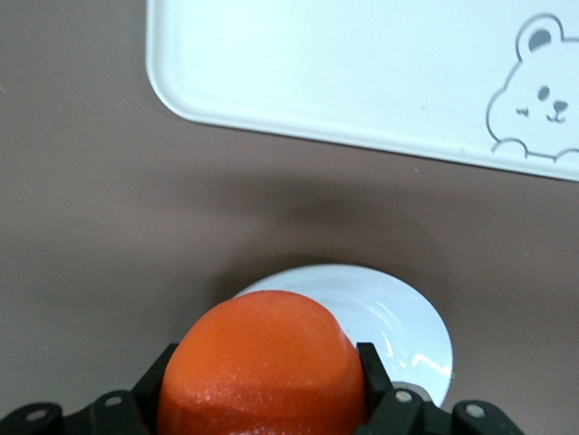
Estimate the distance from the camera to the spot at pixel (176, 86).
Options: 249 mm | 1080 mm | 518 mm | 2249 mm
249 mm
Estimate the distance from the camera to the spot at pixel (160, 389).
Options: 127 mm | 68 mm | 36 mm
127 mm
Estimate the distance from the camera to the orange @ (263, 368).
Options: 48 mm | 105 mm
105 mm
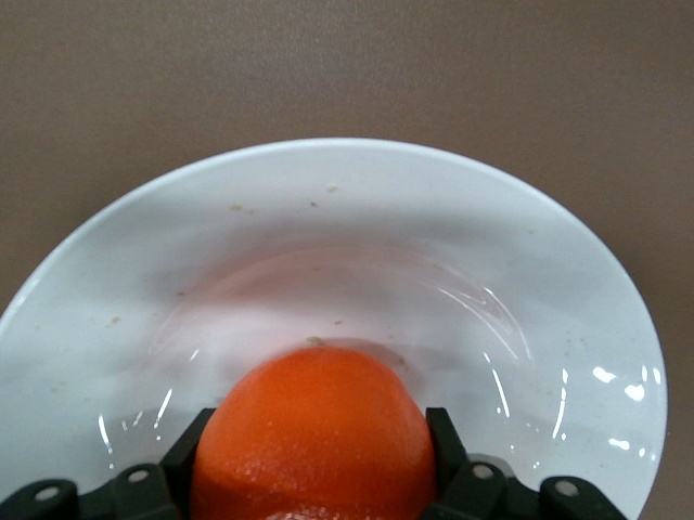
Estimate the distance from the camera to the white plate @ (521, 249).
Options: 89 mm | 182 mm | 260 mm | 127 mm
127 mm
Estimate the distance from the camera to the orange @ (312, 438).
Options: 718 mm | 198 mm | 104 mm | 377 mm
104 mm
Estimate the distance from the camera to the spot at pixel (398, 67).
Options: 235 mm | 129 mm
129 mm
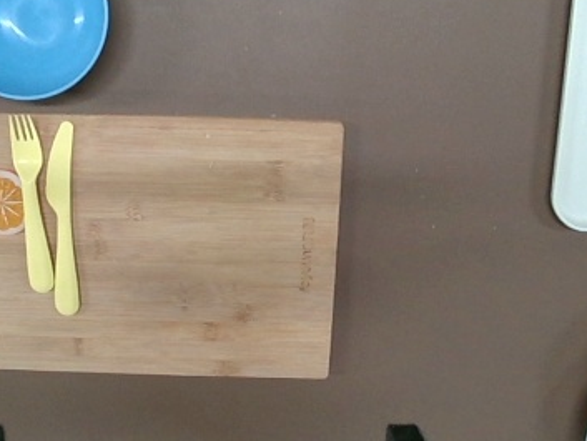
Estimate the distance from the camera to the spot at pixel (47, 325).
Options: 200 mm | 573 mm | 338 mm | 118 mm
573 mm
Estimate the distance from the camera to the spot at pixel (83, 273).
Options: 564 mm | 336 mm | 947 mm
564 mm
Estimate the distance from the camera to the spot at pixel (509, 350).
Options: 626 mm | 383 mm | 235 mm | 144 mm
626 mm
